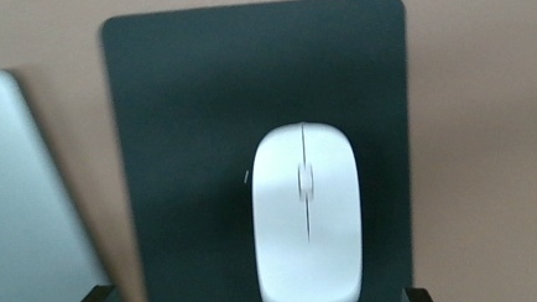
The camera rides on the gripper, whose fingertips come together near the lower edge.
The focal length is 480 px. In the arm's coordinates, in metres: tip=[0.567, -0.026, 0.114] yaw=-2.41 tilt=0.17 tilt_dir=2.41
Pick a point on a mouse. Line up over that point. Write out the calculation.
Mouse: pixel (306, 186)
Where the gripper would land: (269, 188)
Gap right in the picture ≈ 0.020 m
Gap up in the picture ≈ 0.001 m
Picture right, in the arm's axes = (cos(yaw), sin(yaw)) = (cos(-2.41), sin(-2.41)) = (-0.744, -0.668)
Picture up, in the arm's axes = (-sin(yaw), cos(yaw)) = (0.668, -0.744)
Move = gap right · picture right + gap up · picture up = 0.020 · (-0.744, -0.668) + 0.001 · (0.668, -0.744) = (-0.014, -0.014) m
Goal = tip + move = (0.567, -0.026) + (-0.014, -0.014) = (0.553, -0.040) m
Distance to move = √((-0.014)² + (-0.014)²) = 0.01980 m
Lined up already (within 0.02 m)? 0.01980 < 0.02, so yes
